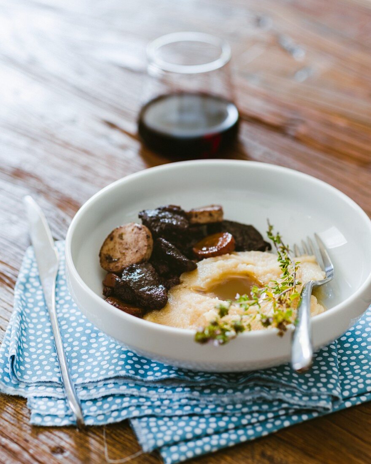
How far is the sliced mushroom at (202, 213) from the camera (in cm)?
56.2
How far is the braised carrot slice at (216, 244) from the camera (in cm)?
55.2
